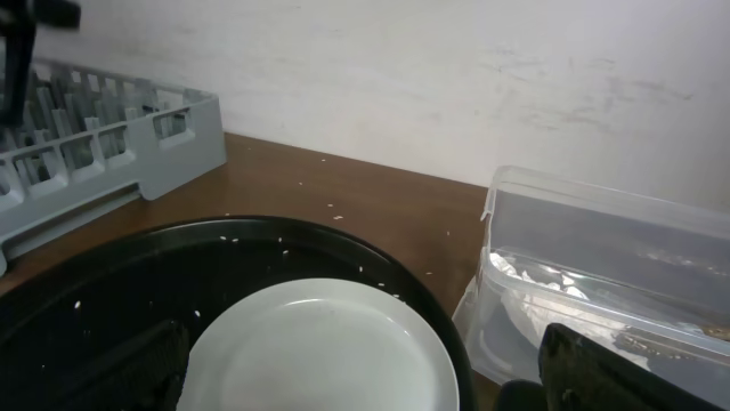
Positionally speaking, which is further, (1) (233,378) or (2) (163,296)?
(2) (163,296)

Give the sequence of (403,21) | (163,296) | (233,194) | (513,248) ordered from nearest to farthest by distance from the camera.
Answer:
1. (163,296)
2. (513,248)
3. (233,194)
4. (403,21)

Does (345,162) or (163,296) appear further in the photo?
(345,162)

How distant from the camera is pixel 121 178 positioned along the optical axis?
419 mm

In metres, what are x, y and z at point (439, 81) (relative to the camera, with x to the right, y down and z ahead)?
(0.118, -0.186, 0.560)

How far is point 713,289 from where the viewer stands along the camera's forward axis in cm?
35.9

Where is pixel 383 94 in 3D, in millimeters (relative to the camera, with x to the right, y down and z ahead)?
(35, -176, 592)

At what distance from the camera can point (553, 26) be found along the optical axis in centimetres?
48.8

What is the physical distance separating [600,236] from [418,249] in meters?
0.188

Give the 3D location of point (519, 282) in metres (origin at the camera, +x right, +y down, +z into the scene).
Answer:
(0.100, 0.049, 0.233)

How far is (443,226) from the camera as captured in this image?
487mm

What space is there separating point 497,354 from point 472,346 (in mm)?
20

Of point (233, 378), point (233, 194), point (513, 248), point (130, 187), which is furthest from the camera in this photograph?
point (233, 194)

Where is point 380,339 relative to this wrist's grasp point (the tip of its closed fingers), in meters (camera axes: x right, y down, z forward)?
(0.015, 0.073, 0.201)

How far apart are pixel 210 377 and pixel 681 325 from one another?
0.425 metres

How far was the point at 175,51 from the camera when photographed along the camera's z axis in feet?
2.183

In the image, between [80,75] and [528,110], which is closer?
[528,110]

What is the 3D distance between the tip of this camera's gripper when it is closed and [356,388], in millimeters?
194

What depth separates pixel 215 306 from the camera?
0.322 metres

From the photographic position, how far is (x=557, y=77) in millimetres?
513

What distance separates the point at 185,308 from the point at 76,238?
0.573ft

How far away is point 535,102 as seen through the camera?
1.754 ft

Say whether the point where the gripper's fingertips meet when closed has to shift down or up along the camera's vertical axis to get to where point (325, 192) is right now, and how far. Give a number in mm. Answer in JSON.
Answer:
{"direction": "up", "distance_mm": 52}

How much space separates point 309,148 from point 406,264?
1.136 ft

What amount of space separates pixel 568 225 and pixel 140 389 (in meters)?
0.399

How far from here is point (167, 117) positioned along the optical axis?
1.557ft

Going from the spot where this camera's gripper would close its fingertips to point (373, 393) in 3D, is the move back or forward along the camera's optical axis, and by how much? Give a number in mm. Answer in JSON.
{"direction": "forward", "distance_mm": 165}
